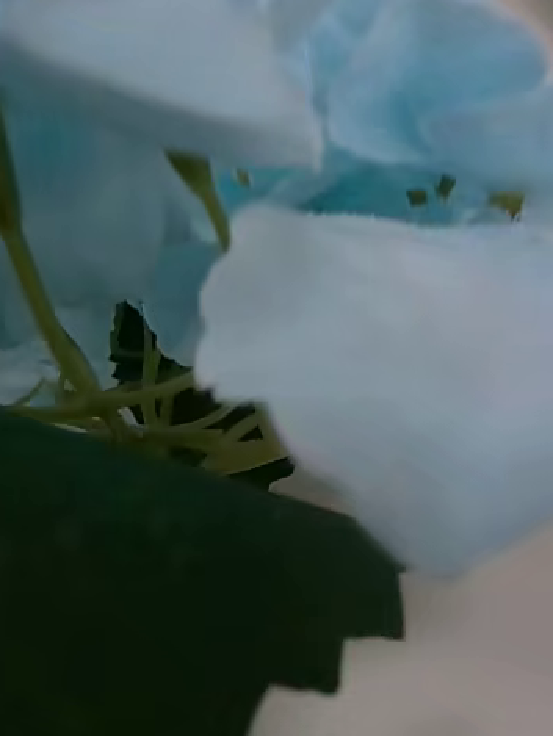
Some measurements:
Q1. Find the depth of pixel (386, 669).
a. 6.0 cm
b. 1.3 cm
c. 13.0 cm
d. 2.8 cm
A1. c

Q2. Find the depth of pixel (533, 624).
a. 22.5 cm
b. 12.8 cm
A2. b

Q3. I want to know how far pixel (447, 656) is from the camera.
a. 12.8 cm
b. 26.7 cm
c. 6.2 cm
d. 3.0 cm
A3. a

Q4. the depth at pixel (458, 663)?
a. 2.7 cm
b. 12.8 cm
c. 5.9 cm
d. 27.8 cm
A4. b

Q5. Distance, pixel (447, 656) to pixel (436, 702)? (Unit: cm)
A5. 1.0 cm

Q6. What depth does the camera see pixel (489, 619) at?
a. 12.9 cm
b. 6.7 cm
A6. a

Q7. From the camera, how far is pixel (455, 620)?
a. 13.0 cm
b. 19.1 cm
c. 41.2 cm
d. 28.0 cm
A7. a

